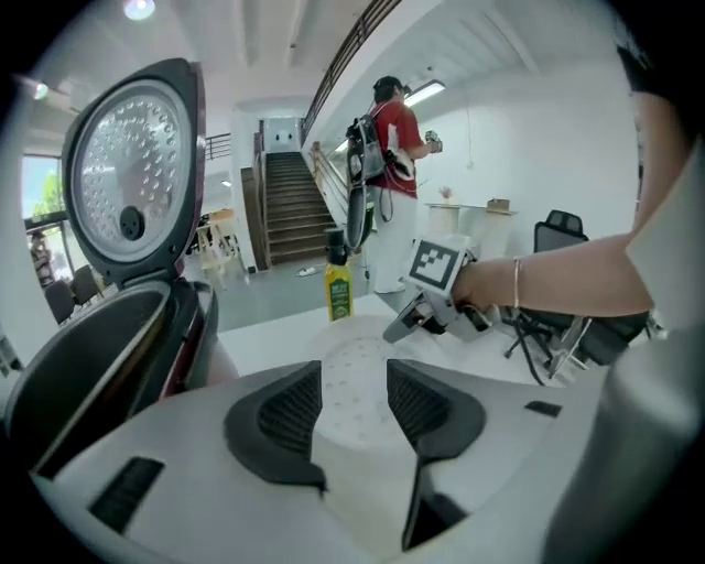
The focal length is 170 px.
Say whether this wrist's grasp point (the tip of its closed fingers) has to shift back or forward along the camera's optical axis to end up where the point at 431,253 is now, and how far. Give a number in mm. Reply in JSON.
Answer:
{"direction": "forward", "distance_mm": 86}

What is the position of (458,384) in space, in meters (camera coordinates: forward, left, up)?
(0.051, -0.041, -0.040)

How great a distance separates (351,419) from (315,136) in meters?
4.513

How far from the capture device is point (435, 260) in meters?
0.192

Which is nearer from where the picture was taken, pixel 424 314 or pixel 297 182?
pixel 424 314

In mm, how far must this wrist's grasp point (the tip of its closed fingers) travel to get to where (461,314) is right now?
156

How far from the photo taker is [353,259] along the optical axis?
2296mm

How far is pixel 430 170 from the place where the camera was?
2196mm

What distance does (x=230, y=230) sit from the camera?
1793 millimetres

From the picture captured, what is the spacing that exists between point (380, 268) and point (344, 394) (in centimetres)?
118.8

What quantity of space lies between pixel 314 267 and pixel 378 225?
116.0cm

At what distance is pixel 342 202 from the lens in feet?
8.770

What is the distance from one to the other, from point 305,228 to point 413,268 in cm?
271.8

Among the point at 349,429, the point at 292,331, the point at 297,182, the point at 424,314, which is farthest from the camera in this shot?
the point at 297,182

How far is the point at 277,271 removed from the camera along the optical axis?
201.2 cm

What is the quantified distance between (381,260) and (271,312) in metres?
1.028

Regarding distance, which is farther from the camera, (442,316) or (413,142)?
(413,142)

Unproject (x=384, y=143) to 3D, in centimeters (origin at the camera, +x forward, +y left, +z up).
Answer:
(79.6, -18.9, 79.8)

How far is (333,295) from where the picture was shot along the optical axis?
29.3cm

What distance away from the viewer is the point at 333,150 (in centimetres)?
352.1

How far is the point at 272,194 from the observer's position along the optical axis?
2.998m

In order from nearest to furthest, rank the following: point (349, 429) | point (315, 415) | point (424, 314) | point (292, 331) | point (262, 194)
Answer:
point (315, 415)
point (349, 429)
point (424, 314)
point (292, 331)
point (262, 194)

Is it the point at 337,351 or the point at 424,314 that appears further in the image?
the point at 337,351

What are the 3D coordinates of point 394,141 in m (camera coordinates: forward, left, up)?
(0.790, -0.249, 0.817)

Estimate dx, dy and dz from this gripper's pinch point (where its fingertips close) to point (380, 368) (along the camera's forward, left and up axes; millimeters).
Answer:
(148, -39, -94)

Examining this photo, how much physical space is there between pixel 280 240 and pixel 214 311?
252.7cm

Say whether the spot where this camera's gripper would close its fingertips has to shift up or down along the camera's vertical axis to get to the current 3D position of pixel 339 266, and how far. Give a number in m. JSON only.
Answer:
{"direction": "up", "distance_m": 0.078}
